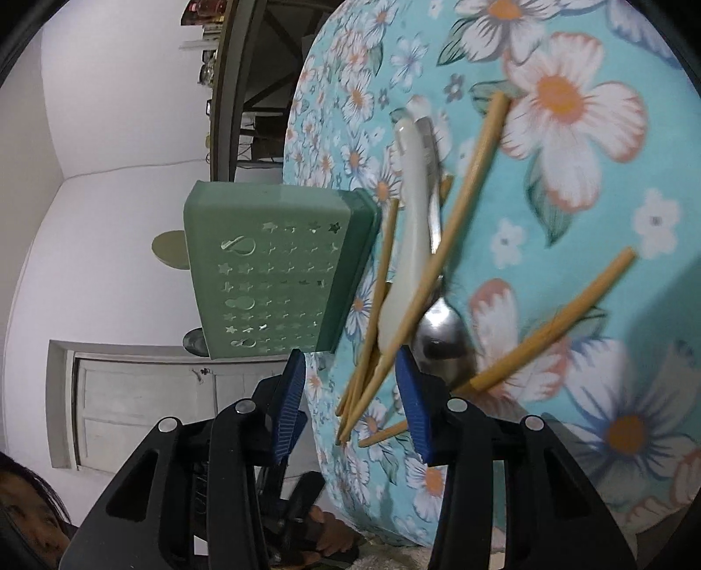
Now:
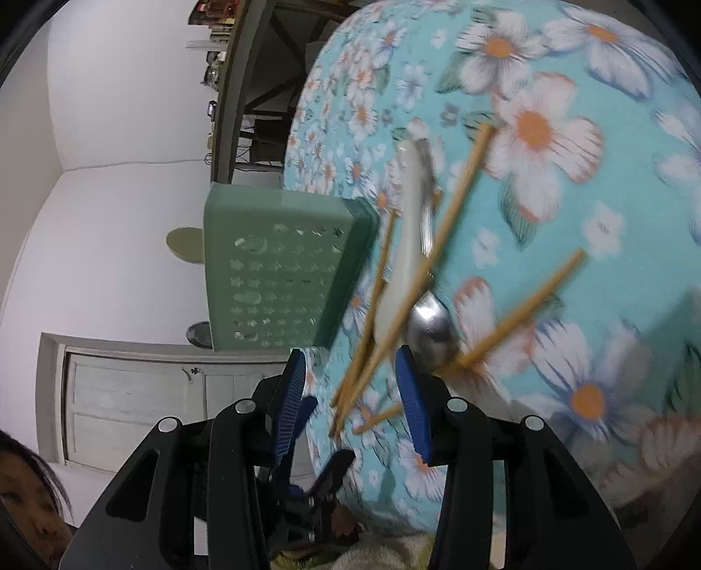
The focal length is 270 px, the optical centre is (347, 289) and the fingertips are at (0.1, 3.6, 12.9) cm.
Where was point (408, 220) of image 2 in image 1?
[412, 211]
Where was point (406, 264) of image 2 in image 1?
[412, 262]
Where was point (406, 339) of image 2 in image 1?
[413, 348]
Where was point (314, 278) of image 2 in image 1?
[311, 279]
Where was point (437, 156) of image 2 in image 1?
[442, 136]
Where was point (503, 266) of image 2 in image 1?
[529, 266]
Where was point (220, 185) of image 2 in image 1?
[206, 184]
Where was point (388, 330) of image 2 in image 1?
[394, 337]
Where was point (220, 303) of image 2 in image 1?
[211, 309]
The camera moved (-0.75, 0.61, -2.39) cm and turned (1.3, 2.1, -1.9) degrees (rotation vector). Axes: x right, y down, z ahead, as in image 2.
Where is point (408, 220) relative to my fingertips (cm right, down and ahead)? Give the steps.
Match in image 1: (412, 211)
Lens distortion: small
Corrected for the turn = (412, 211) rotated by (-1.3, -2.1, 1.9) degrees = (404, 220)
Disparity in x = 404 - 408 = -4 px, too small to triangulate
Depth: about 16.5 cm
Right of the camera: about 3.9 cm
Down from the camera: about -4.4 cm
From the fingertips = (right, down, depth) - fingertips = (3.9, -4.4, 16.5) - (0.1, 3.6, 12.9) = (3.8, -8.0, 3.6) cm
Would closing now pinch that exact spot? no
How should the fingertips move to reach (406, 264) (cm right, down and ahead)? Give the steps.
Match in image 1: (412, 262)
Lens distortion: small
Corrected for the turn = (412, 262) rotated by (-1.3, -2.1, 1.9) degrees = (402, 270)
Disparity in y = 270 - 264 = 6 px, too small to triangulate
Depth: about 16.7 cm
Right of the camera = (x - centre x) * depth / focal length = (406 - 347) * 16.7 / 270 = 3.6 cm
Down from the camera = (y - centre y) * depth / focal length = (264 - 289) * 16.7 / 270 = -1.5 cm
From the fingertips = (right, down, depth) - fingertips = (3.6, -1.5, 16.7) - (0.1, 3.6, 12.9) = (3.5, -5.1, 3.8) cm
Would closing now pinch that exact spot? no
